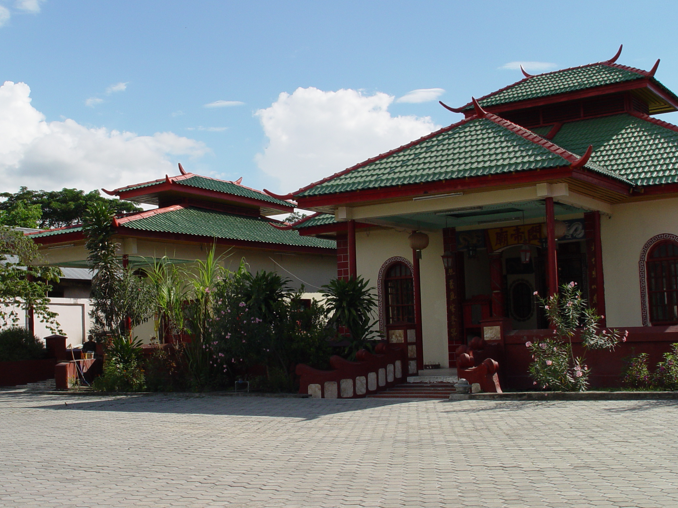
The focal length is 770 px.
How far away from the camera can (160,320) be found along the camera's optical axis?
1684 cm

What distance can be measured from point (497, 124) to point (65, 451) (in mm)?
9858

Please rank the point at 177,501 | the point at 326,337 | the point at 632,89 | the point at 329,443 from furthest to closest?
the point at 632,89, the point at 326,337, the point at 329,443, the point at 177,501

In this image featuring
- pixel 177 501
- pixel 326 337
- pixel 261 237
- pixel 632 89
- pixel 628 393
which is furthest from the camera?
pixel 261 237

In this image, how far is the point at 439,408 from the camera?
11.7 m

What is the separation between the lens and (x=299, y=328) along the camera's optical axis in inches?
577

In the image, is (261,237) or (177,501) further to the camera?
(261,237)

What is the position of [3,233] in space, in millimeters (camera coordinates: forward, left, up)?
(15047, 6603, 396)

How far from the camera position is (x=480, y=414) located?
10667 mm

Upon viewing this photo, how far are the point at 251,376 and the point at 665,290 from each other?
8.30m

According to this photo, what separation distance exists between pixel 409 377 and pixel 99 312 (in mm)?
7296

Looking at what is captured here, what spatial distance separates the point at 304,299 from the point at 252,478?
1761cm

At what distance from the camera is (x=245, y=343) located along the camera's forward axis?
1428 cm

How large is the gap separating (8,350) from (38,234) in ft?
12.1

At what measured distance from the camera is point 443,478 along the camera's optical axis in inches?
264

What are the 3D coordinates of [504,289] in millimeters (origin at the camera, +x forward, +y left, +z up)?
(19043, -4041, -858)

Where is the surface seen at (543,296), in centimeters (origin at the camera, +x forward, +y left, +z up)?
(1854, -486, -102)

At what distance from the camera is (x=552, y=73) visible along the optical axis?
2005 cm

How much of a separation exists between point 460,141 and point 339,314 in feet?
13.2

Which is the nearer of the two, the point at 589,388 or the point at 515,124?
the point at 589,388

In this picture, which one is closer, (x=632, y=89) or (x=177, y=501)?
(x=177, y=501)

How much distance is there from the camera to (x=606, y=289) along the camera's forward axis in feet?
51.6

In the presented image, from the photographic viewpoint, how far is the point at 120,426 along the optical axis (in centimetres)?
1057
